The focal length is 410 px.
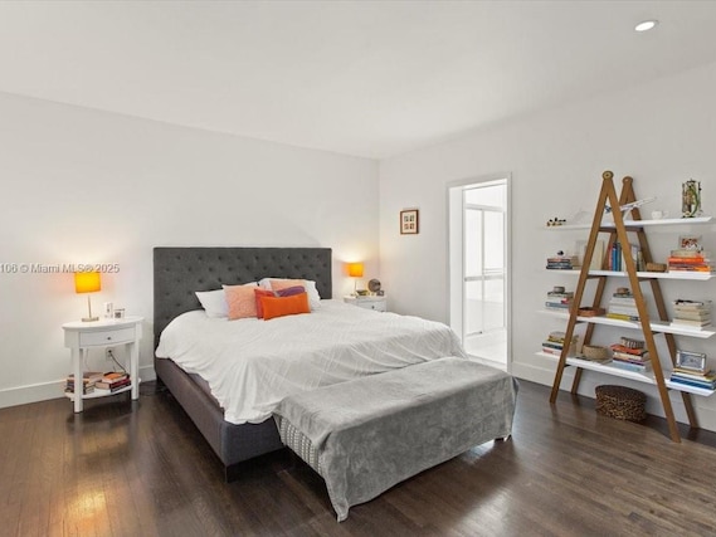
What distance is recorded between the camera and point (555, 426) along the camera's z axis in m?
3.04

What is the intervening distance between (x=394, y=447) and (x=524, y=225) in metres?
2.78

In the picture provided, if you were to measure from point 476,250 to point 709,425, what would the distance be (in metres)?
3.06

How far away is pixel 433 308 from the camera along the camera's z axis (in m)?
5.13

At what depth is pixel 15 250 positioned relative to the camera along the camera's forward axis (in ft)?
11.4

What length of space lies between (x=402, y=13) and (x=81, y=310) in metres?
3.63

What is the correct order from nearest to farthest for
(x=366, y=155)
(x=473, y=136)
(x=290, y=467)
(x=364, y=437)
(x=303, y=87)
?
1. (x=364, y=437)
2. (x=290, y=467)
3. (x=303, y=87)
4. (x=473, y=136)
5. (x=366, y=155)

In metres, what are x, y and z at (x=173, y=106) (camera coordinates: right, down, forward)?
(-1.66, -1.46, 3.67)

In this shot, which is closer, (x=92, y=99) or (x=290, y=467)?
(x=290, y=467)

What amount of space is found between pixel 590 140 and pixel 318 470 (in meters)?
3.46

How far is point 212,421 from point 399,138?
3.62 meters

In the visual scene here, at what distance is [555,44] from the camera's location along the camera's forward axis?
2.61 metres

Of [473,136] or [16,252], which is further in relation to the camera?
[473,136]

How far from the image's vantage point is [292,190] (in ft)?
16.6

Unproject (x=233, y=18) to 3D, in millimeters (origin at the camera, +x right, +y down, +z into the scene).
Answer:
(-705, -1418, 2304)

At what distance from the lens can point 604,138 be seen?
3.47 meters

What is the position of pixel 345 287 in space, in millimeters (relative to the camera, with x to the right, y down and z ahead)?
(-172, 258, 5548)

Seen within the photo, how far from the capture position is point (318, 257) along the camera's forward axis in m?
5.17

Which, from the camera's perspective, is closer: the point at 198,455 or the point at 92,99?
the point at 198,455

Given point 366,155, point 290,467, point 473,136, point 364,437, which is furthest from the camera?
point 366,155

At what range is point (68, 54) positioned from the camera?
2.75 m

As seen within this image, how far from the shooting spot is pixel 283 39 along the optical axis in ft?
8.29

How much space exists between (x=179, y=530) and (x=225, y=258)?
2.95 m
